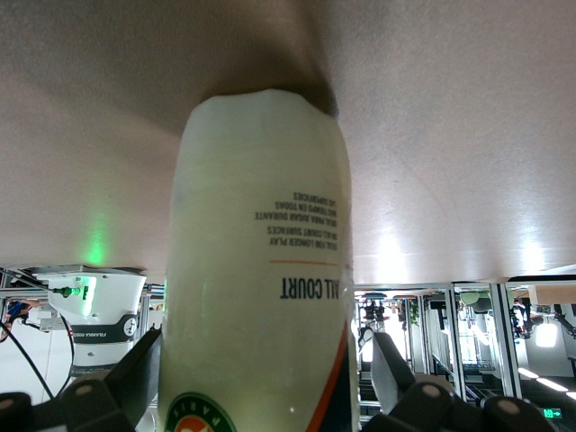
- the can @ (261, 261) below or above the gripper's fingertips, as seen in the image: above
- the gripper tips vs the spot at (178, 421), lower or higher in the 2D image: higher
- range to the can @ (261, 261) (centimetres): 10.7
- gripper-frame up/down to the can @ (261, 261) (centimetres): up 5.4
